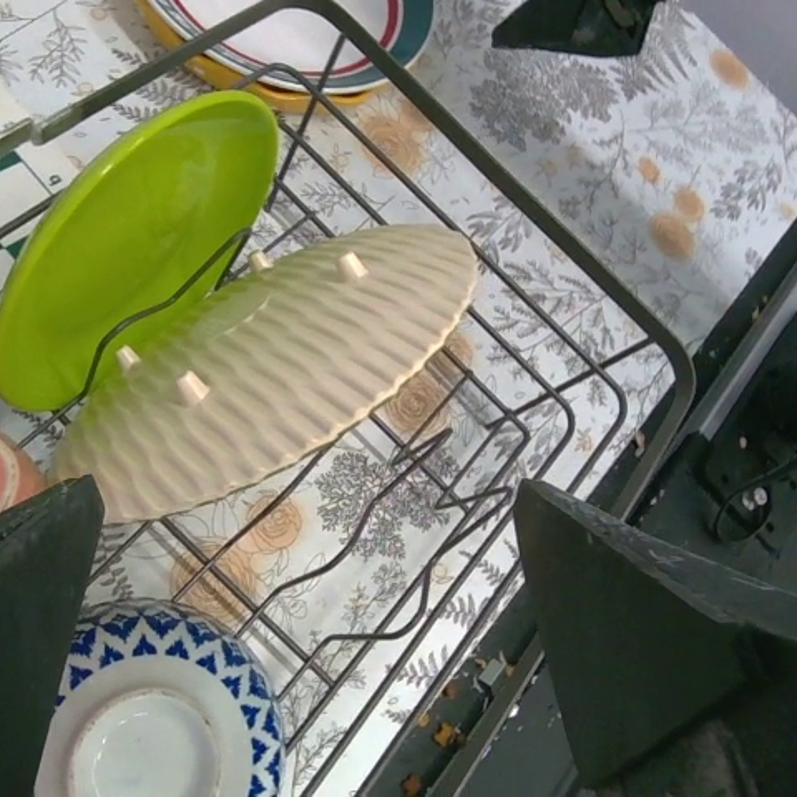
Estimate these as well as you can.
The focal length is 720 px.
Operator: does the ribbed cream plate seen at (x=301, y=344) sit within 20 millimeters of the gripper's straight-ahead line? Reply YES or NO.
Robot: NO.
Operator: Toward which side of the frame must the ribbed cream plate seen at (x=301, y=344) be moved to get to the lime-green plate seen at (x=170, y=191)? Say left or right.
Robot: Left.
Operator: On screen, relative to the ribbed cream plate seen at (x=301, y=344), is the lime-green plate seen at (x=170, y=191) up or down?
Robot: Up.
